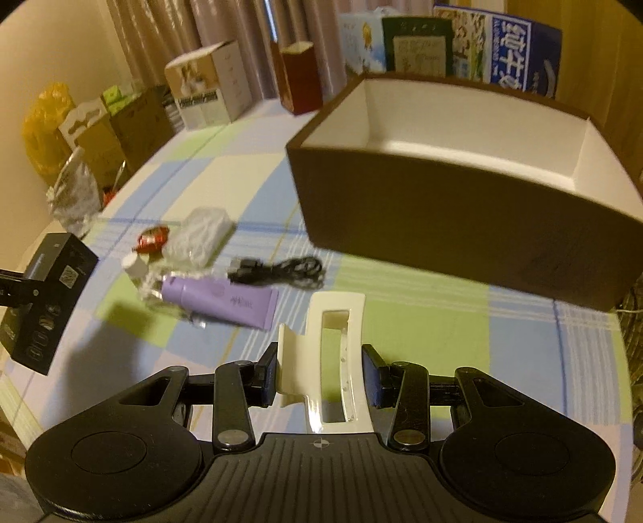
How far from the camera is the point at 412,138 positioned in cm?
40.9

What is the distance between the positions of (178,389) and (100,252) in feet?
1.489

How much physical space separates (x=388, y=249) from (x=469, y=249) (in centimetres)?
7.6

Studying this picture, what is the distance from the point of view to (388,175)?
21.0 centimetres

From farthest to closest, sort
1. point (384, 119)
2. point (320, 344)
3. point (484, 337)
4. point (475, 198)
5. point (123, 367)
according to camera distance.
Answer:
point (384, 119) → point (123, 367) → point (484, 337) → point (475, 198) → point (320, 344)

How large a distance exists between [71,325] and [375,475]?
1.434 feet

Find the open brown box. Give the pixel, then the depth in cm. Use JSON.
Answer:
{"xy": [462, 225], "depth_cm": 21.7}

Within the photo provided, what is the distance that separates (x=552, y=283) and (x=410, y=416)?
244 millimetres

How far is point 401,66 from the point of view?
1.241 ft

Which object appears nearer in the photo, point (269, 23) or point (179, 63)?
point (179, 63)

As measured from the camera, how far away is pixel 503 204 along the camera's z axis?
185mm

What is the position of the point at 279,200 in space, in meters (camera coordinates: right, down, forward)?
(-0.054, -0.102, 0.381)

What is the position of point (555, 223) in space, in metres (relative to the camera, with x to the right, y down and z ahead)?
(0.176, -0.041, 0.173)

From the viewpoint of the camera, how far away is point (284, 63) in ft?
1.493

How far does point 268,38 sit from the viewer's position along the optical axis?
1090 millimetres

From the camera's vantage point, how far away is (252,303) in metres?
0.274

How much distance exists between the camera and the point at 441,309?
0.818 feet

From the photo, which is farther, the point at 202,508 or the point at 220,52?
the point at 220,52
